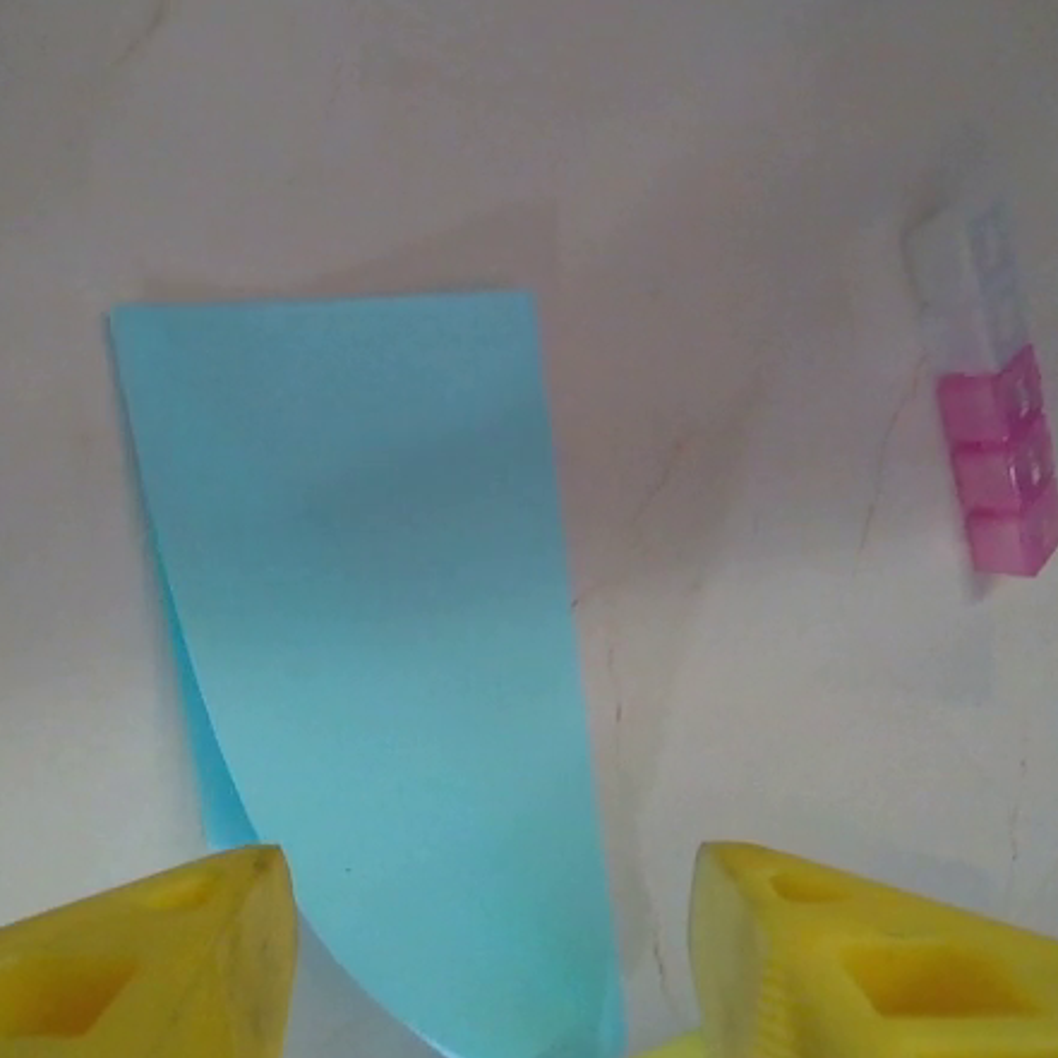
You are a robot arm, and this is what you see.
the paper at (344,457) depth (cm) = 19.6
